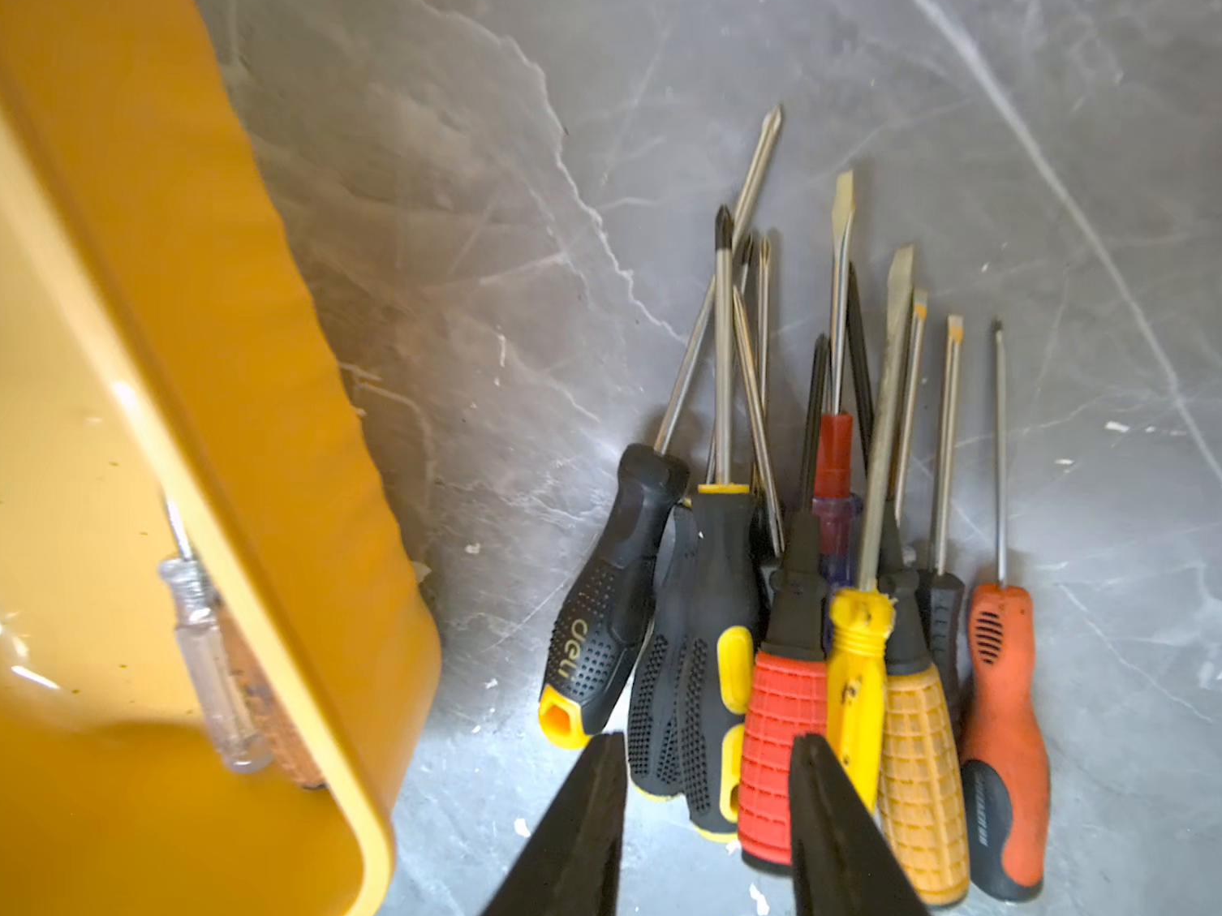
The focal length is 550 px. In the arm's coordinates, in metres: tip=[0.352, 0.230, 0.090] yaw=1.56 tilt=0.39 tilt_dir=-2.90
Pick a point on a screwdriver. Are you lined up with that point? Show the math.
Screwdriver: at (1001, 741)
Where the gripper would land: (709, 646)
Offset right in the picture: about 0.082 m
Offset up in the picture: about -0.030 m
Picture right, in the arm's axes = (cos(yaw), sin(yaw)) = (cos(1.56), sin(1.56)) = (0.011, 1.000)
Picture up, in the arm's axes = (-sin(yaw), cos(yaw)) = (-1.000, 0.011)
Move = offset right * picture right + offset up * picture up = 0.082 * (0.011, 1.000) + (-0.030) * (-1.000, 0.011) = (0.031, 0.082) m
Goal = tip + move = (0.352, 0.230) + (0.031, 0.082) = (0.383, 0.312) m
Length of the move = sqrt(0.031^2 + 0.082^2) = 0.088 m
Lined up (within 0.02 m)? 0.088 >= 0.02, so no
